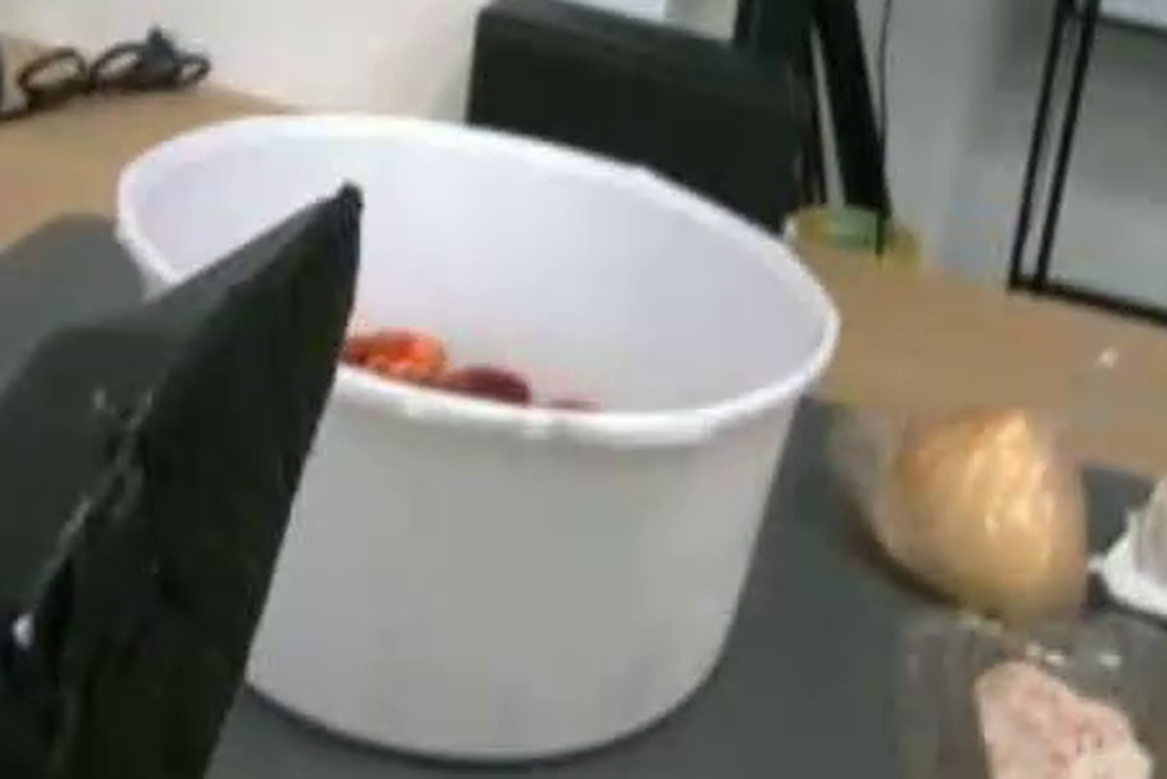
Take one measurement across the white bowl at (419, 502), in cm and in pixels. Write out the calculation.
Physical size ≈ 21.8 cm
Edges: (361, 744), (509, 135)
Size in the image = √((509 − 361)² + (744 − 135)²) = 627 px
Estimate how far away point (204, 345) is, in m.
0.094
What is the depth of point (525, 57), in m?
0.754
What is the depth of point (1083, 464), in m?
0.644
